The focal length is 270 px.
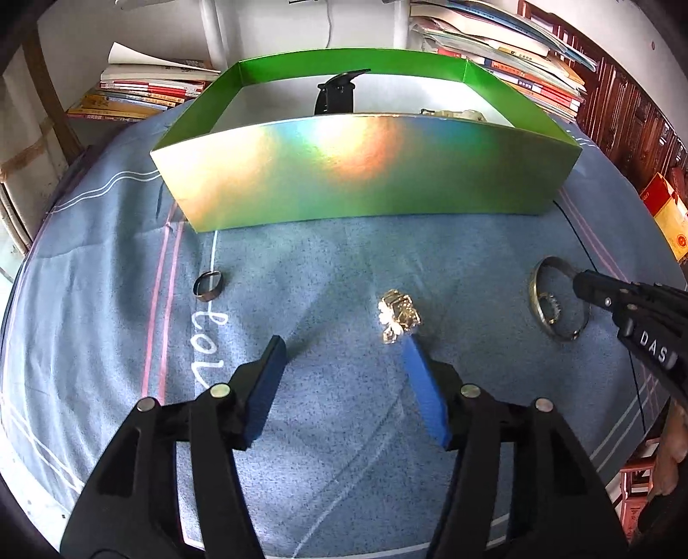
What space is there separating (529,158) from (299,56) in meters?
0.250

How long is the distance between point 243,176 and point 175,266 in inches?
3.17

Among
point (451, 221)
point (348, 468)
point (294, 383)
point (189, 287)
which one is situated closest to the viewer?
point (348, 468)

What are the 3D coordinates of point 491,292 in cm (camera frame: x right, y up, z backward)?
(8.8, -1.1, -14.1)

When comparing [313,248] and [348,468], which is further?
[313,248]

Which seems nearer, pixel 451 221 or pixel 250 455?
pixel 250 455

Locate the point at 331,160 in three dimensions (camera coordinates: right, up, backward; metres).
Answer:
(-0.006, 0.058, -0.129)

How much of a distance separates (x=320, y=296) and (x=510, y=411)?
0.107 meters

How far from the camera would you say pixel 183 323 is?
134mm

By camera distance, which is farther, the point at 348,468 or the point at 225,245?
the point at 225,245

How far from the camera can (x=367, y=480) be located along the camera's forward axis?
3.63 inches

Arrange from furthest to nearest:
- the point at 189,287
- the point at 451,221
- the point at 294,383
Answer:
the point at 451,221 > the point at 189,287 > the point at 294,383

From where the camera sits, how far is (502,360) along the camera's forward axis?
0.118 meters

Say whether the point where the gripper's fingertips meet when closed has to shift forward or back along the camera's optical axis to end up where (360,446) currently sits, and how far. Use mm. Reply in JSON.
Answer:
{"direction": "back", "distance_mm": 29}

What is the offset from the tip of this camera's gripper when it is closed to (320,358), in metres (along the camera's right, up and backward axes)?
(-0.011, -0.007, 0.006)

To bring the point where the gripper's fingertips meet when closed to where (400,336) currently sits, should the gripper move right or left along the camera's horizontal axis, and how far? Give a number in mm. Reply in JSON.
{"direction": "right", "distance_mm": 29}

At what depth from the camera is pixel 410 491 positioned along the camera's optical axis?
0.287 feet

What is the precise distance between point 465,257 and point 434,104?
23.6 cm

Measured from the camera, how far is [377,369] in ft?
0.396

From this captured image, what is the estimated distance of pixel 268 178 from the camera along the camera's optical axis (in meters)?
0.135

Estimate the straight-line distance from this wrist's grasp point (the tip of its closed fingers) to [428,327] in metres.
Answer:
0.045

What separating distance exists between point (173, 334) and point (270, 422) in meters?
0.077

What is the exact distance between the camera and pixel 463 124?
0.109 meters

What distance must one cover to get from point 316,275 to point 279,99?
24.0cm

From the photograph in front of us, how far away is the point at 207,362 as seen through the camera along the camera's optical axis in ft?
0.401

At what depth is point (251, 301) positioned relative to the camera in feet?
0.461

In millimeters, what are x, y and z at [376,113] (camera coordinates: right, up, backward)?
(15, 75, -107)
